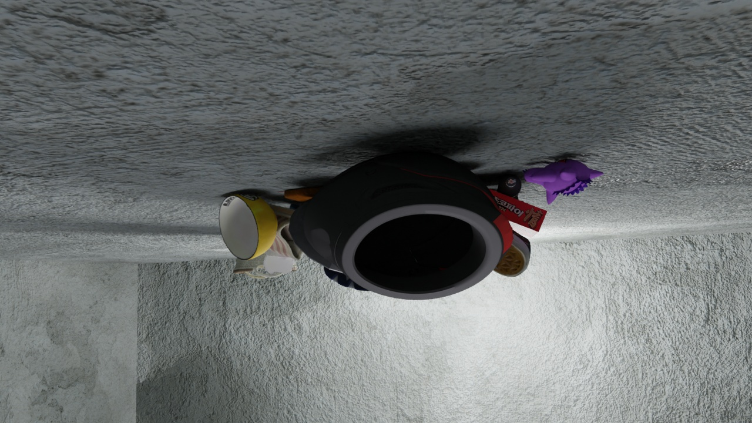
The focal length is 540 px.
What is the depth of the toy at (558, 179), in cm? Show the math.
Opposite edges: (523, 177), (603, 173)
Actual span ≈ 11.3 cm
Apparent span = √((603 - 523)² + (177 - 173)²) = 80 px
Distance from the camera = focal length · actual span / apparent span = 540 · 11.3 / 80 = 76.3 cm
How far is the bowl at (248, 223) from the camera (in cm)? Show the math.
Opposite edges: (248, 194), (248, 260)
Actual span ≈ 11.6 cm
Apparent span = 260 - 194 = 66 px
Distance from the camera = focal length · actual span / apparent span = 540 · 11.6 / 66 = 94.9 cm
